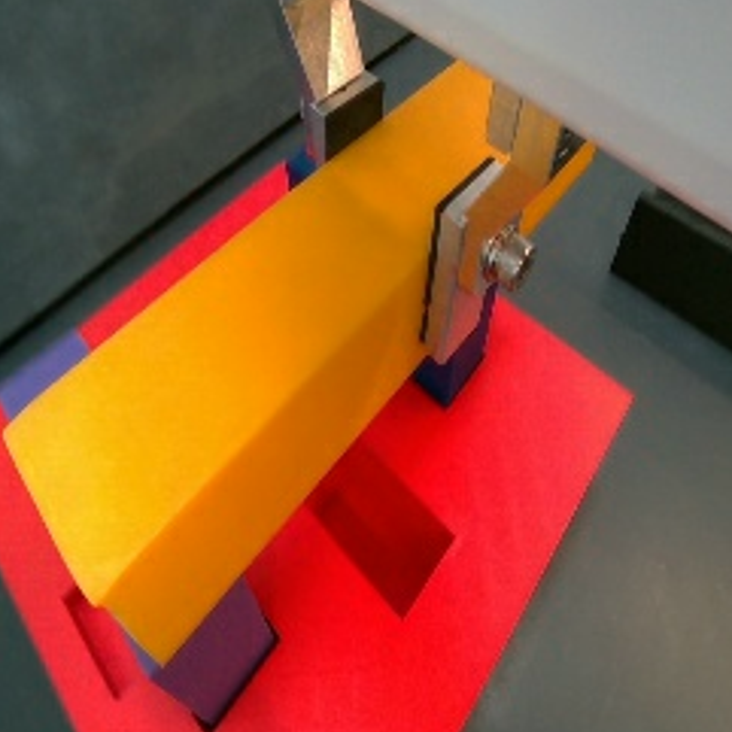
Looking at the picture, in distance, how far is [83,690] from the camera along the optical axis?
0.168 m

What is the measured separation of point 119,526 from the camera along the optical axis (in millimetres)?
80

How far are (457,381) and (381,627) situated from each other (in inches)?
3.39

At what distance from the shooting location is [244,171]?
1.311 feet

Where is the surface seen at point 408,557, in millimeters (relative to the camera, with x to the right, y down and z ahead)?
(21, 71, 236)

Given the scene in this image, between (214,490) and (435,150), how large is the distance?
0.301 feet

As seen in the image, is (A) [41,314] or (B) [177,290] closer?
(B) [177,290]

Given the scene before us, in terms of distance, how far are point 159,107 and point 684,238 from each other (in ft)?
1.215

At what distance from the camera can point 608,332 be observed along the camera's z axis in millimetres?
311

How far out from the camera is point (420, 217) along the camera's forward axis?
0.121 m

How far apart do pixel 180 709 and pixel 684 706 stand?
0.706 ft

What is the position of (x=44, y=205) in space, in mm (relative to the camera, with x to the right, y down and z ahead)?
(-219, -82, 321)

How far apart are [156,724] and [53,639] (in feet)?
0.164

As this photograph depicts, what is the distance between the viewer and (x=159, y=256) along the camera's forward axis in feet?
1.157

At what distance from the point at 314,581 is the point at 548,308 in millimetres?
219

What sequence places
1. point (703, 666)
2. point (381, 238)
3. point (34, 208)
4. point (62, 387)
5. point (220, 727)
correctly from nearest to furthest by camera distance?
1. point (62, 387)
2. point (381, 238)
3. point (220, 727)
4. point (703, 666)
5. point (34, 208)

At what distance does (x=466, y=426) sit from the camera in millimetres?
218

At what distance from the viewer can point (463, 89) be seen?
15.1 centimetres

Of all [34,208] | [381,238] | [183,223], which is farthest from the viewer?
[183,223]

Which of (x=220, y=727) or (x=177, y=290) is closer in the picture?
(x=177, y=290)

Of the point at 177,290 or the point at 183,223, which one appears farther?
the point at 183,223

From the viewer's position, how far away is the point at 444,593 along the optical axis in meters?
0.183

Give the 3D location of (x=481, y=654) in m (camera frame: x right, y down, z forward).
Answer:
(0.042, 0.079, 0.173)
